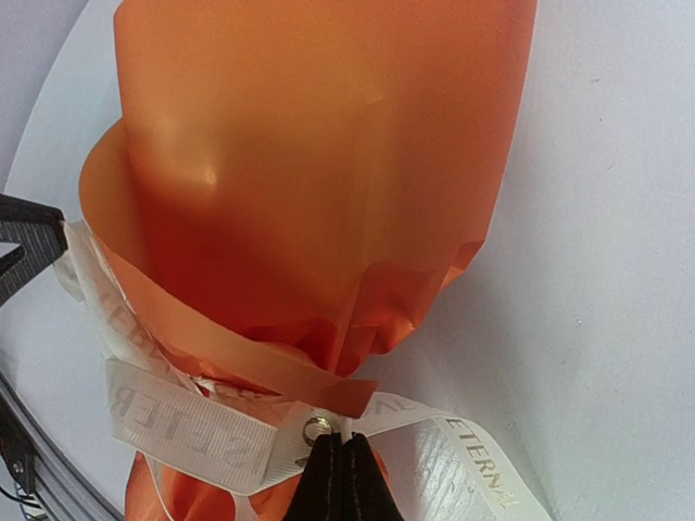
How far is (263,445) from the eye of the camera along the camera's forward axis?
0.095 metres

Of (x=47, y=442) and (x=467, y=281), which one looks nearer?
(x=467, y=281)

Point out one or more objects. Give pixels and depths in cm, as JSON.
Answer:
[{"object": "ribbon", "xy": [196, 429], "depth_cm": 9.2}]

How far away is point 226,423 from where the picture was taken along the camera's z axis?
0.095m

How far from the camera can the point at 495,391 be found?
0.151 meters

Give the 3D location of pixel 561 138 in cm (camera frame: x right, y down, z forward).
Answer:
(10.9, -6.0, 15.5)

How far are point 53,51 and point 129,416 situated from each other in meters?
0.586

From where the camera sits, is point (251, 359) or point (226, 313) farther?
point (226, 313)

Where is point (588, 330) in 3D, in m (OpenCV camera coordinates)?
(0.111, 0.031, 0.141)

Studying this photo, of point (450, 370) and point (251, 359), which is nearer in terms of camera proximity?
point (251, 359)

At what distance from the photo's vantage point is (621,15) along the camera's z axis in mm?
145

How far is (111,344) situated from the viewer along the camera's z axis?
9.8 cm

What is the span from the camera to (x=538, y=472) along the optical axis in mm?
137

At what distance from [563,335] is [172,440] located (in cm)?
15.7

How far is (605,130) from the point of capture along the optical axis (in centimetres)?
14.7

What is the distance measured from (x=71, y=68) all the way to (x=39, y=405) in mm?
394

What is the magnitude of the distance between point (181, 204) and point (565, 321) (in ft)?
0.521

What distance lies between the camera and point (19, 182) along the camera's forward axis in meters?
0.347
